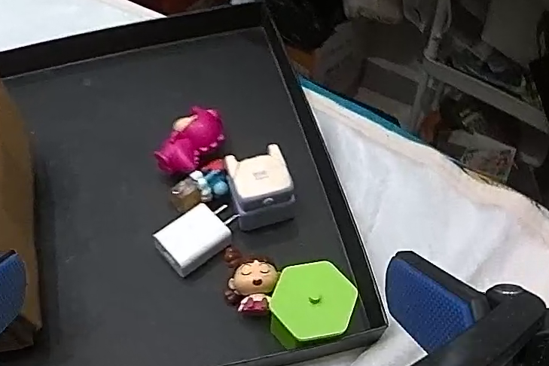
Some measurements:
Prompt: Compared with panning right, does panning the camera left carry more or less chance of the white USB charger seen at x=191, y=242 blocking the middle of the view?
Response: more

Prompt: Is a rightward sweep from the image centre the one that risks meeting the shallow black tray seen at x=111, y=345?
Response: no

